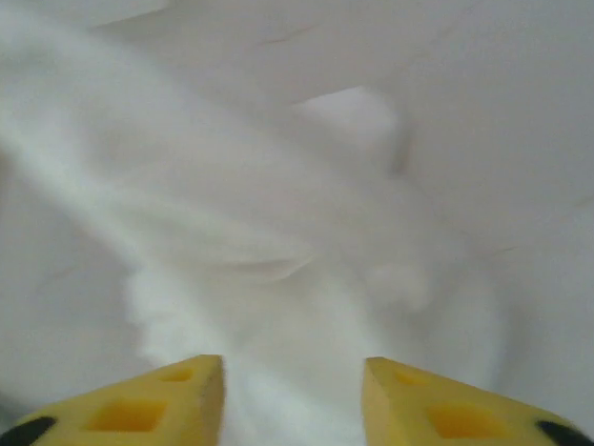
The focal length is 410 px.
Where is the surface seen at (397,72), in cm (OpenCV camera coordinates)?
(8.2, -12.2, 33.7)

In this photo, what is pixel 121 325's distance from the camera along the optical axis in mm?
416

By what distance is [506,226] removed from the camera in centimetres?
27.7

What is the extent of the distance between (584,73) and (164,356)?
15.70 inches

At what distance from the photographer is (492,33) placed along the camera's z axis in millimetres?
309

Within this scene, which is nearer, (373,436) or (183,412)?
(183,412)

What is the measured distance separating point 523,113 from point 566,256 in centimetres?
10.1

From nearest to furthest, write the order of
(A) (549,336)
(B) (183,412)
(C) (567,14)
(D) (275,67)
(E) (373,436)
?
1. (B) (183,412)
2. (E) (373,436)
3. (A) (549,336)
4. (C) (567,14)
5. (D) (275,67)

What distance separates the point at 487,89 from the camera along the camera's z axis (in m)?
0.30

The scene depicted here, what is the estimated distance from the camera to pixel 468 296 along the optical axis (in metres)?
0.28

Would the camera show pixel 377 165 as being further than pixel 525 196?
Yes

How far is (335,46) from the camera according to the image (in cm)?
37.0

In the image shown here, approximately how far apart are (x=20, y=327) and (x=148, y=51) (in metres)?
0.37

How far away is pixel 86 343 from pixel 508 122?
44.6cm

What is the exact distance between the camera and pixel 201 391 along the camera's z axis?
7.5cm

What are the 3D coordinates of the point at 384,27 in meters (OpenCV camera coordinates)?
(0.074, -0.165, 0.351)

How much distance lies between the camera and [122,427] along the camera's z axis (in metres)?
0.07
